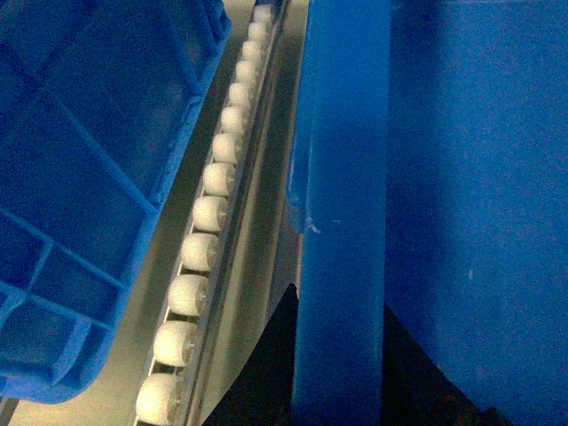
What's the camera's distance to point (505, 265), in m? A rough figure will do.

About 0.21 metres.

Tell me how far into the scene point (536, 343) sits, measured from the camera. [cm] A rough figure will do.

About 20 centimetres.

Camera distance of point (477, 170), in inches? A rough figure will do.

About 9 inches.

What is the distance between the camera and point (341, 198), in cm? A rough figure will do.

About 7 centimetres.

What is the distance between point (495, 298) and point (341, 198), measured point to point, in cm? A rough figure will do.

About 18 centimetres.

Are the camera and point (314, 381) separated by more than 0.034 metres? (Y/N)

Y.

